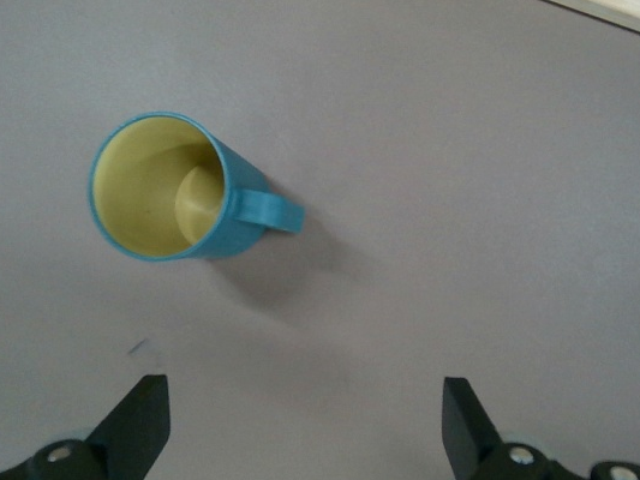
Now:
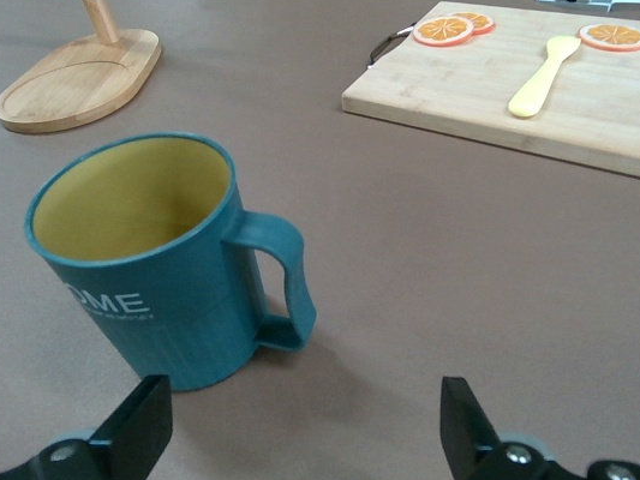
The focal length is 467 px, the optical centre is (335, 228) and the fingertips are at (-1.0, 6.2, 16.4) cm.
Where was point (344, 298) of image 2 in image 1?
[325, 174]
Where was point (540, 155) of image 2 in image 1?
out of view
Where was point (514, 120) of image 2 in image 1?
out of view
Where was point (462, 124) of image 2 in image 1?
out of view
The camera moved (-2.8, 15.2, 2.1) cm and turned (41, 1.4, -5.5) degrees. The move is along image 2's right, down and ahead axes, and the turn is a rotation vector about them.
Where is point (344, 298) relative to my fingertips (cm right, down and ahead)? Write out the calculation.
Match in image 1: (325, 174)
Lens distortion: small
With the camera's turn undone = (325, 174) rotated by (-41, -1.4, 5.5) degrees = (297, 546)
Shift in y = 546 − 298 = 248 px
Pixels from centre = 546 − 228 = 318 px
Depth = (focal length × move down − pixels from centre × move ahead) ÷ shift = (467 × 15.2 − 318 × 2.1) ÷ 248 = (7098.4 − 667.8) ÷ 248 = 6430.6 ÷ 248 = 25.9 cm
Right of the camera = (x − centre x) × depth ÷ focal length = (344 − 335) × 25.9 ÷ 467 = 0.5 cm
Down from the camera = (y − centre y) × depth ÷ focal length = (298 − 228) × 25.9 ÷ 467 = 3.9 cm
From the fingertips = (right, down, depth) − fingertips = (0.5, 3.9, 25.9) − (-1.0, 6.2, 16.4) = (1.5, -2.3, 9.5) cm
Would the fingertips close on that exact spot? no
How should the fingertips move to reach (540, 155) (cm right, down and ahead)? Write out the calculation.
Match in image 1: out of view, so can't triangulate
Depth by eye ≈ 33.8 cm
Right of the camera ≈ 15.0 cm
Down from the camera ≈ -5.3 cm
From the fingertips = (right, down, depth) − fingertips = (15.0, -5.3, 33.8) − (-1.0, 6.2, 16.4) = (16.0, -11.5, 17.4) cm
Would the fingertips close on that exact spot? no
